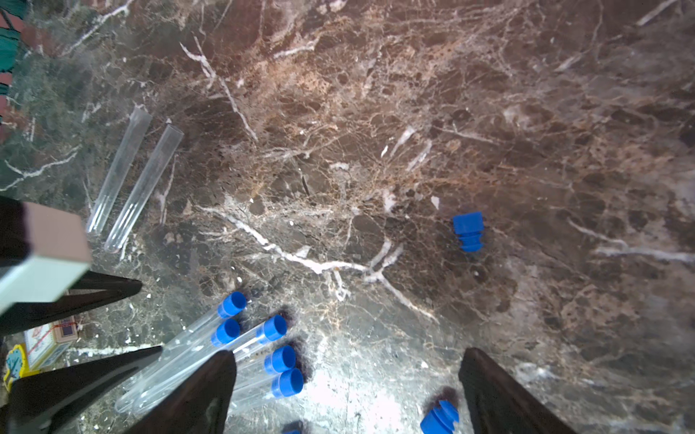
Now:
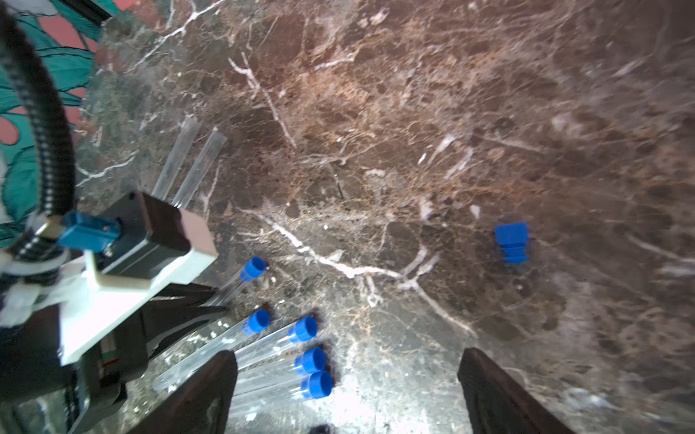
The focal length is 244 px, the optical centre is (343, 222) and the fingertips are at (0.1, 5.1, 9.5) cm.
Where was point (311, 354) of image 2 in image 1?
[281, 353]
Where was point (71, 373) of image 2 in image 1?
out of view
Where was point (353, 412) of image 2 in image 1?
[325, 405]
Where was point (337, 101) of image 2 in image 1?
[299, 91]
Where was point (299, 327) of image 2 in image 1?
[269, 327]
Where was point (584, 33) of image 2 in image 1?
[531, 28]
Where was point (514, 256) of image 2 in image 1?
[471, 245]
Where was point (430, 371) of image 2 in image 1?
[397, 358]
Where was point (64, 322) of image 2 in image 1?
out of view
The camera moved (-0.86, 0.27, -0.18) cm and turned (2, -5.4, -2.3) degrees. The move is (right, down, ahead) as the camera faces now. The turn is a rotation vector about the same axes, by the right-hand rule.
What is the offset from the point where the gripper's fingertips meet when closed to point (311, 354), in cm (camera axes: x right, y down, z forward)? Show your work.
Match in image 1: (281, 353)
Lens distortion: small
Corrected for the turn = (281, 353) rotated by (-2, 5.4, 2.3) degrees = (299, 359)
Shift in x = 299 − 311 = -12 px
Pixels from centre = 299 − 343 = -44 px
Depth = (focal length × move right − pixels from centre × move ahead) / shift = (244 × (-0.86) − (-44) × (-0.18)) / (-12) = (-209.84 − 7.92) / (-12) = -217.76 / (-12) = 18.1 cm
Right of the camera ≈ -2.4 cm
Down from the camera ≈ 9.1 cm
From the fingertips = (right, down, depth) − fingertips = (-2.4, 9.1, 18.1) − (0.1, 5.1, 9.5) = (-2.5, 4.0, 8.6) cm
Between the fingers? no
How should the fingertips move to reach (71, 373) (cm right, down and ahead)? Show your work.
Match in image 1: out of view, so can't triangulate
Depth ≈ 13.0 cm
Right of the camera ≈ -14.6 cm
Down from the camera ≈ 7.5 cm
From the fingertips = (right, down, depth) − fingertips = (-14.6, 7.5, 13.0) − (0.1, 5.1, 9.5) = (-14.7, 2.4, 3.5) cm
Between the fingers? no
